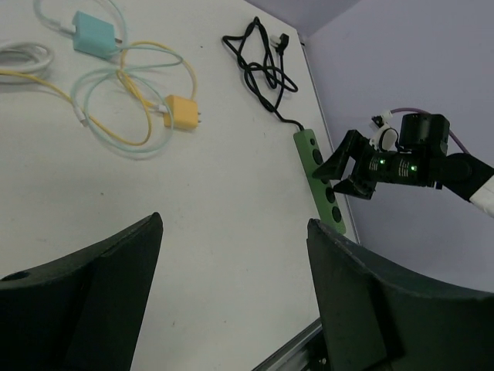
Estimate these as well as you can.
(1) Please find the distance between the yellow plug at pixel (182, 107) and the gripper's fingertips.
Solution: about 32.9cm
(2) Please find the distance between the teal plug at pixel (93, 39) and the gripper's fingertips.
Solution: about 34.6cm
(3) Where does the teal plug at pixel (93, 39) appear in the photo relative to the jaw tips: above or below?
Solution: above
